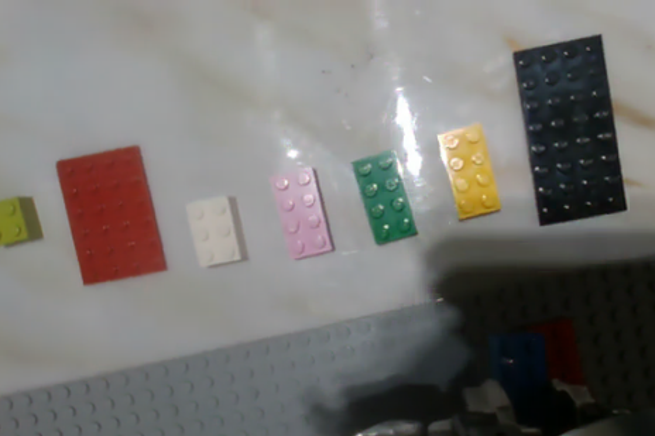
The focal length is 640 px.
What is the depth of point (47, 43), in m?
0.239
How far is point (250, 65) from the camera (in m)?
0.238
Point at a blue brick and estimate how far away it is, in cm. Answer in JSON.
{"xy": [520, 357], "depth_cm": 21.0}
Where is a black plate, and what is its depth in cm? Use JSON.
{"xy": [571, 130], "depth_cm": 23.4}
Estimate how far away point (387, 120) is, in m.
0.238
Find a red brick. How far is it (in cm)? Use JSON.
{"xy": [561, 350], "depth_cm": 23.3}
